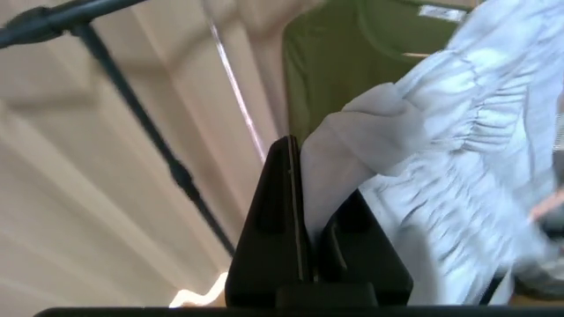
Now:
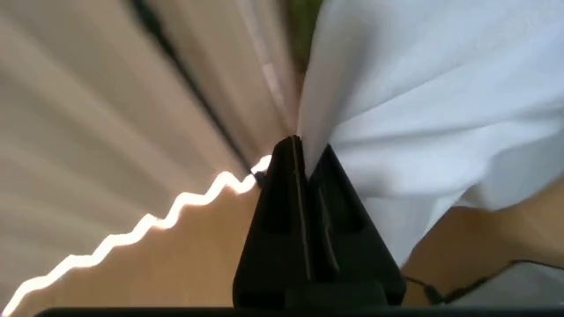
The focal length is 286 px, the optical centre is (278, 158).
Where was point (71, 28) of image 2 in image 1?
[117, 160]
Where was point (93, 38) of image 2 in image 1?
[133, 167]
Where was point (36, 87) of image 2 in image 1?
[77, 201]
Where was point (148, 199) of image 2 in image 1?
[150, 293]
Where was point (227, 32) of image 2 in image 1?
[242, 163]
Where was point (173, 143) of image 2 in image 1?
[183, 246]
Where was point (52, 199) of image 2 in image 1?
[61, 292]
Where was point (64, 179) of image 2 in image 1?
[78, 274]
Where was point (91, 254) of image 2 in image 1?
out of view
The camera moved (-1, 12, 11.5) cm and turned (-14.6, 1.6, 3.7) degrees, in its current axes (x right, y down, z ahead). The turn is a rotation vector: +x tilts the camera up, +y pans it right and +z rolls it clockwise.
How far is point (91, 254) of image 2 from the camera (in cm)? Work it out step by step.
In image 1: out of view, so can't triangulate
Depth: about 119.5 cm
